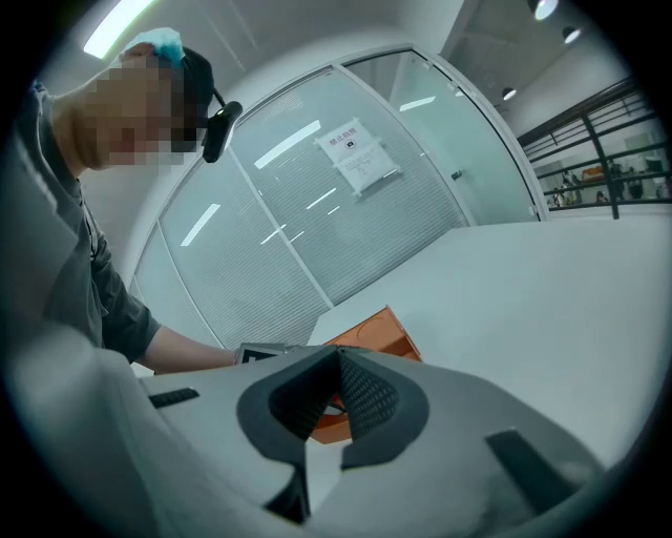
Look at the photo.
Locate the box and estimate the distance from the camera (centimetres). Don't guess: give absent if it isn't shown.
x=374, y=332, 36.9 centimeters
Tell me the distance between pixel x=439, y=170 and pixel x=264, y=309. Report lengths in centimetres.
156.9 centimeters
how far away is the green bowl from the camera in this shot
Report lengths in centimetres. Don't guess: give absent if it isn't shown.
absent
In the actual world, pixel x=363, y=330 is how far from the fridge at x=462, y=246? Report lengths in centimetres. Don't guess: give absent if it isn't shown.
absent
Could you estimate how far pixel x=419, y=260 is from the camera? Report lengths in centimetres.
78.8 centimeters
